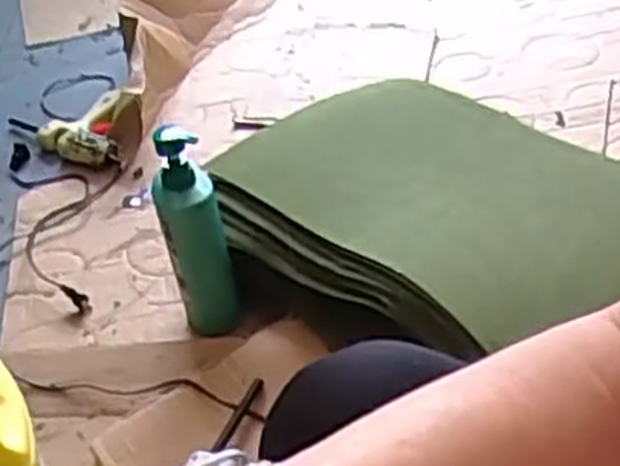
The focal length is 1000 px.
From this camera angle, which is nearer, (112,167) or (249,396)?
(249,396)

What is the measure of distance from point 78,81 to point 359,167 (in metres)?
0.696

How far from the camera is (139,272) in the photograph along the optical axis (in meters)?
1.261

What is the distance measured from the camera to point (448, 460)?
0.296 meters

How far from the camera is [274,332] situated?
108.2 centimetres

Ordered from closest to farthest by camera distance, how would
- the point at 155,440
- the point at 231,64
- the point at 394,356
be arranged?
1. the point at 394,356
2. the point at 155,440
3. the point at 231,64

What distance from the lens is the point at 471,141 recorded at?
1158 mm

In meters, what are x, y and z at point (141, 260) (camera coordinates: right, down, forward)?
(-0.216, 0.035, 1.280)

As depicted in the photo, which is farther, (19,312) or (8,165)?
(8,165)

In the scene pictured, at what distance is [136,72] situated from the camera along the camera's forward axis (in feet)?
4.798

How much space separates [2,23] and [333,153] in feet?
3.206

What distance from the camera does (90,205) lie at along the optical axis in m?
1.385

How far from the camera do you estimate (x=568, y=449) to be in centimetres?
31.8

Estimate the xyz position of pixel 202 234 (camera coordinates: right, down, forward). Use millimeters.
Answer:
(-115, 1, 1070)

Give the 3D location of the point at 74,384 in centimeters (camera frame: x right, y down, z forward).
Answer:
(-25.8, 16.5, 110.0)

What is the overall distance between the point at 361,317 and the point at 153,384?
24.6 centimetres

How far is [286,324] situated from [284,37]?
0.762 m

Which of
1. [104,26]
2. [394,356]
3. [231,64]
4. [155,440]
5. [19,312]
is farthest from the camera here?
[104,26]

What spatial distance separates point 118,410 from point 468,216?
0.425 metres

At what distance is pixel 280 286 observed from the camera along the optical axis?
3.608 ft

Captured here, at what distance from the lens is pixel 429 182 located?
112.3cm

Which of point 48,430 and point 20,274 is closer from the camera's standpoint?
point 48,430

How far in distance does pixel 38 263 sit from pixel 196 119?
14.38 inches
